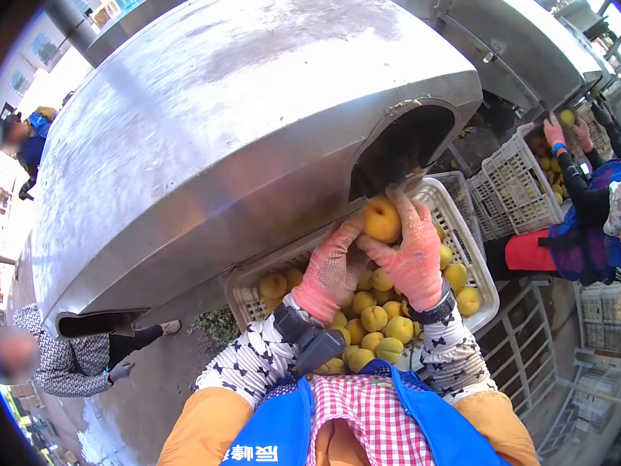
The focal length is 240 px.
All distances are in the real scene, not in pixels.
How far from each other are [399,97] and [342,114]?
0.065 m

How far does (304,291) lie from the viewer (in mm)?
288

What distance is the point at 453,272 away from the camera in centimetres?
47.3

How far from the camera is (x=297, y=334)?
28.1cm

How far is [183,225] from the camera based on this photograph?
0.691 feet

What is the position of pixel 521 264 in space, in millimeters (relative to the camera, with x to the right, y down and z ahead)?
(791, 118, 633)

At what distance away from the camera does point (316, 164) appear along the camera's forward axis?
0.731 feet

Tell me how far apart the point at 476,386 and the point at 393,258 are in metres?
0.237

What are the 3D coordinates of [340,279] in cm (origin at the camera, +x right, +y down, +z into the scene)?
(3.6, 5.7, 29.0)

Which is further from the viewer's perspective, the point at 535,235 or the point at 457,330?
the point at 535,235

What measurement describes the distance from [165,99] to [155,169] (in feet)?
0.313

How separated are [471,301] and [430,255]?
0.318 m

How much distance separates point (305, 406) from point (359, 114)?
0.300 meters

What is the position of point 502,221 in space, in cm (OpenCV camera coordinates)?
(89.8, -5.7, 85.7)

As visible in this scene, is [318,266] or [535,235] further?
[535,235]

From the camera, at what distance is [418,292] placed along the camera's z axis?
0.273m

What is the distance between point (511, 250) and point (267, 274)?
2.899 feet

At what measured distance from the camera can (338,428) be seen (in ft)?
0.566

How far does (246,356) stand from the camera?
27.9 cm

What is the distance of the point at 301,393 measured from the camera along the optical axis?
0.228m
